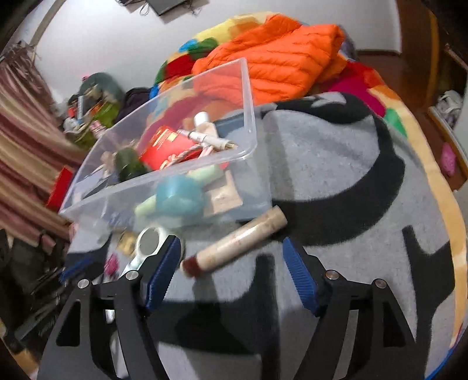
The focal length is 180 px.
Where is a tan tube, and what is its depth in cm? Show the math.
Location: (237, 241)
Opposite edges: (228, 234), (241, 256)
Apparent size = √((241 − 228)² + (256 − 234)²) = 26 px
True size ≈ 1.8 cm
Depth = focal length × true size / apparent size = 180 × 1.8 / 26 = 12.5 cm
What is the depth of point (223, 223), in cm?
14.4
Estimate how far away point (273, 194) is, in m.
0.143
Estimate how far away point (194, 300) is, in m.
0.117
